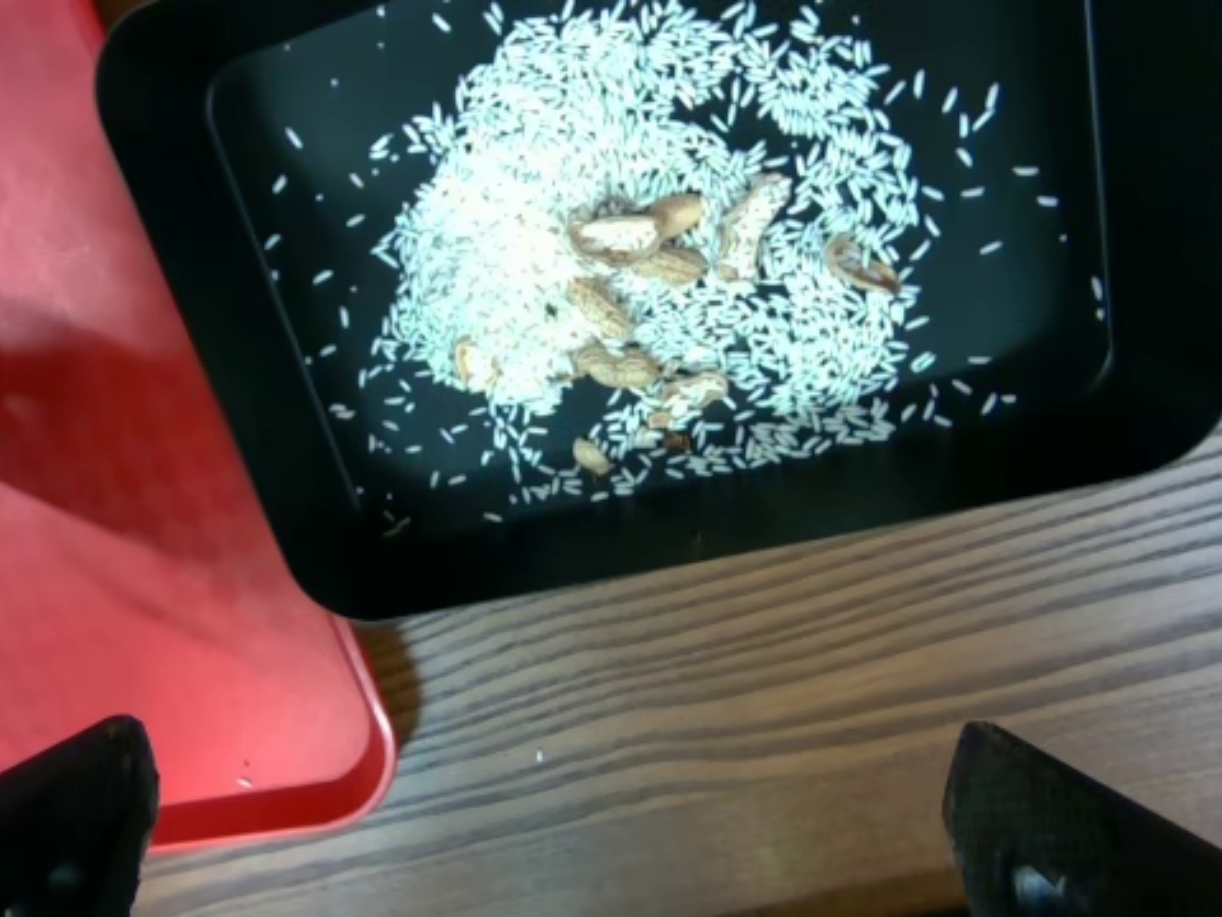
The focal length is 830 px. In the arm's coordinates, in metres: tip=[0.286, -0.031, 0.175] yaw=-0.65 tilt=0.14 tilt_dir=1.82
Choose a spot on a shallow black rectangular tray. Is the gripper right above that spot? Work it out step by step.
Shallow black rectangular tray: at (1113, 67)
Where the gripper would land: (615, 385)
Gap right in the picture: about 0.127 m
Gap up in the picture: about 0.089 m
Picture right, in the arm's axes = (cos(yaw), sin(yaw)) = (cos(-0.65), sin(-0.65)) = (0.796, -0.605)
Picture up, in the arm's axes = (-sin(yaw), cos(yaw)) = (0.605, 0.796)
Move = gap right * picture right + gap up * picture up = 0.127 * (0.796, -0.605) + 0.089 * (0.605, 0.796) = (0.155, -0.006) m
Target = tip + move = (0.286, -0.031) + (0.155, -0.006) = (0.441, -0.037) m
Distance to move = sqrt(0.155^2 + (-0.006)^2) = 0.155 m
Lined up (within 0.02 m)? 0.155 >= 0.02, so no
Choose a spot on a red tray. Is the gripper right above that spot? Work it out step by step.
Red tray: at (118, 602)
Where the gripper would land: (615, 385)
Gap right in the picture: about -0.195 m
Gap up in the picture: about -0.098 m
Picture right, in the arm's axes = (cos(yaw), sin(yaw)) = (cos(-0.65), sin(-0.65)) = (0.796, -0.605)
Picture up, in the arm's axes = (-sin(yaw), cos(yaw)) = (0.605, 0.796)
Move = gap right * picture right + gap up * picture up = -0.195 * (0.796, -0.605) + (-0.098) * (0.605, 0.796) = (-0.215, 0.040) m
Target = tip + move = (0.286, -0.031) + (-0.215, 0.040) = (0.071, 0.009) m
Distance to move = sqrt((-0.215)^2 + 0.040^2) = 0.219 m
Lined up (within 0.02 m)? 0.219 >= 0.02, so no
